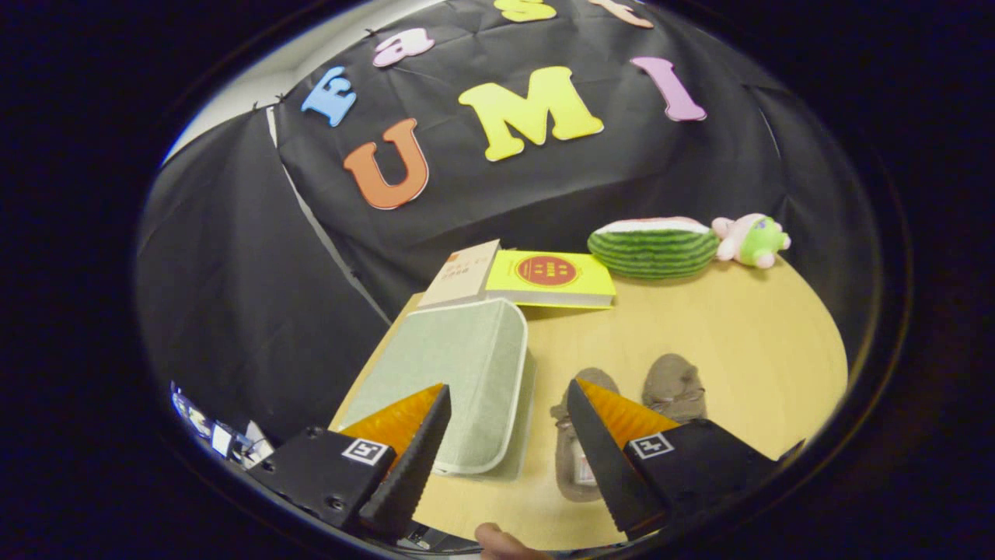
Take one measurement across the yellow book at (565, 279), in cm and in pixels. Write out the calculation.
True size ≈ 26.1 cm
Opposite edges: (488, 275), (612, 283)
Size in the image = √((612 − 488)² + (283 − 275)²) = 124 px
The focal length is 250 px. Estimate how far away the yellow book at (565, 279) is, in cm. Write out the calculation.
Distance from the camera = focal length × true size / size in the image = 250 × 26.1 / 124 = 52.6 cm
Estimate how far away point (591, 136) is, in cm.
53.0
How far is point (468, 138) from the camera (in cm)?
59.2
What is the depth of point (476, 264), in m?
0.61
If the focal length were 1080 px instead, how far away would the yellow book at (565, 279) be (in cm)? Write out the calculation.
Distance from the camera = focal length × true size / size in the image = 1080 × 26.1 / 124 = 227.3 cm
